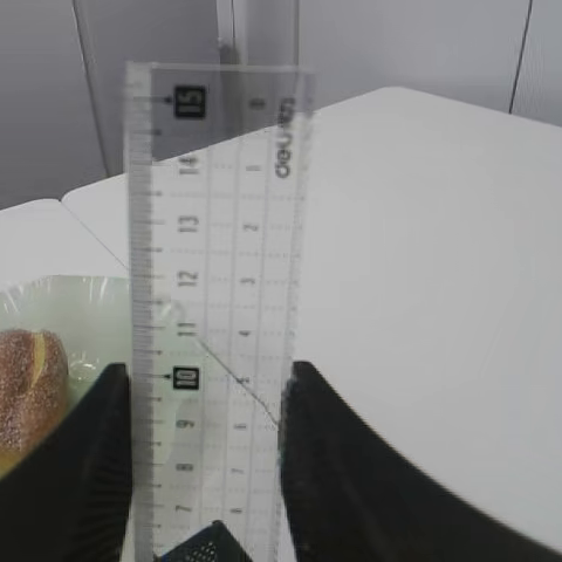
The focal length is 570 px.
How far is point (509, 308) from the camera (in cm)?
47.1
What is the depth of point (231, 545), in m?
0.124
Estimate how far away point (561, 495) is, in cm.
32.6
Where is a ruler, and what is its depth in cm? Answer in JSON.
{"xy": [217, 135], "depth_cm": 9.9}
